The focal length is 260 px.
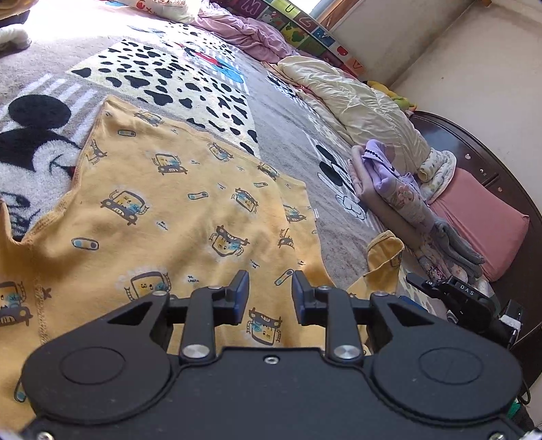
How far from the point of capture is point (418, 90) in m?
1.51

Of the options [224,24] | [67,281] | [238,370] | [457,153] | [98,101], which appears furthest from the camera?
[457,153]

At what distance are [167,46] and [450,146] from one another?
1466mm

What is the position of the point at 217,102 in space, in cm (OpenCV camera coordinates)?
(-9.1, -19.8, 38.9)

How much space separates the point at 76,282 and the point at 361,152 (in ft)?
2.27

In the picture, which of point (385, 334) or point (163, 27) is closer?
point (385, 334)

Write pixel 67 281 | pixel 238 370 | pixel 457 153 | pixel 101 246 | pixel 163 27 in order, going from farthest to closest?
pixel 457 153 > pixel 163 27 > pixel 101 246 > pixel 67 281 > pixel 238 370

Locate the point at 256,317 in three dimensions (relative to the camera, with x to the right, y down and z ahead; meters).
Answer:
(-0.011, 0.074, 0.183)

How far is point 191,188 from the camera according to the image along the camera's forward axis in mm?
223

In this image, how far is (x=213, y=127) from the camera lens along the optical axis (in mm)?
329

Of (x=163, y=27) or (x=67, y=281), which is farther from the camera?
(x=163, y=27)

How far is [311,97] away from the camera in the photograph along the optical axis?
99.3 centimetres

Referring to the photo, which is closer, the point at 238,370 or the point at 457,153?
the point at 238,370

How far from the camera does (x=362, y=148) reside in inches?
26.61

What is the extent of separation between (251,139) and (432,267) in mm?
551

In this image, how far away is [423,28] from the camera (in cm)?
132.8

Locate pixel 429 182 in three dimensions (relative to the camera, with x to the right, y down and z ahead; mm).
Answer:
(768, -180, 1057)

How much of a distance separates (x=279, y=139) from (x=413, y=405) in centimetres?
46.3

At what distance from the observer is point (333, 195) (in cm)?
45.6

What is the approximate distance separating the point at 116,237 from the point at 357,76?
79.15 inches

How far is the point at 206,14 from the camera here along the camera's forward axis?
0.87 meters

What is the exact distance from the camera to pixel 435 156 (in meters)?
1.08

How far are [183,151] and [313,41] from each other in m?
1.67
